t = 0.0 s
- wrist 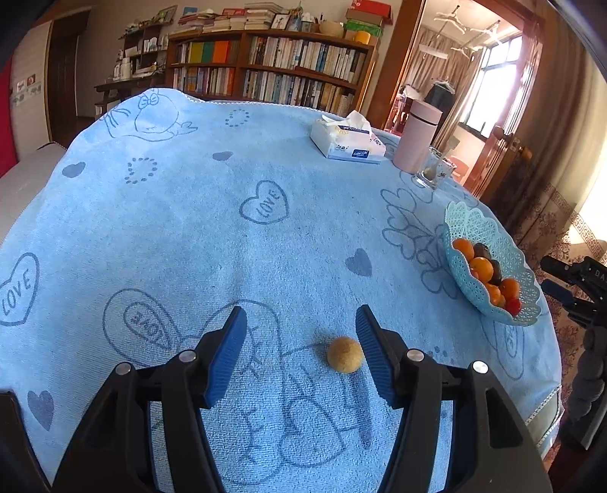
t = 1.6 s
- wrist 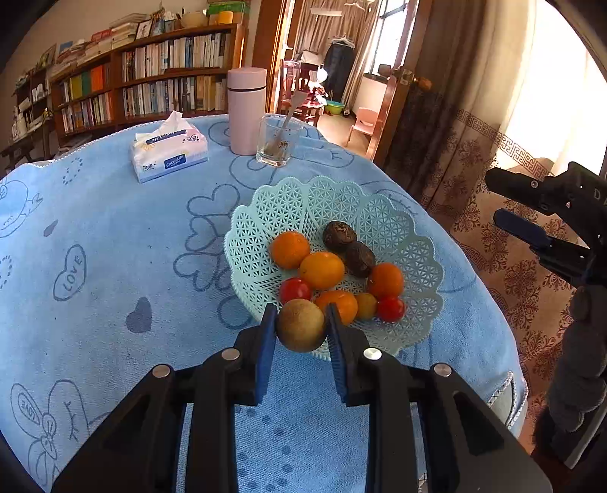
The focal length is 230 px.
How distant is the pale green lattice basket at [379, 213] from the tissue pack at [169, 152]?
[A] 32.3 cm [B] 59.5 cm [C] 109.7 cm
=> [A]
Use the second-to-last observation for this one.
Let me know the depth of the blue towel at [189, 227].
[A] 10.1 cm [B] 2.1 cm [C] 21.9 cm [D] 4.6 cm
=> [C]
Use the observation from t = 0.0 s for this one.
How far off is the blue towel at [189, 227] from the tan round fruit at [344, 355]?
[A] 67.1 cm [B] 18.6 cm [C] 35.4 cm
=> [B]
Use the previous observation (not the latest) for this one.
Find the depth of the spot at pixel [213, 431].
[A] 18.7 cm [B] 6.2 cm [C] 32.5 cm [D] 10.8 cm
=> [D]
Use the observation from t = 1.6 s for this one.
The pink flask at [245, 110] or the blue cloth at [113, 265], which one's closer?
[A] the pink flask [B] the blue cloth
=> [B]
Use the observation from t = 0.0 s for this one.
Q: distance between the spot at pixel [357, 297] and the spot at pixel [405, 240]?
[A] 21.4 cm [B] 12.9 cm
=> [B]
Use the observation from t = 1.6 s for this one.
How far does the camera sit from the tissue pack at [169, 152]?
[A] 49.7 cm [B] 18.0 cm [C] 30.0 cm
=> [C]
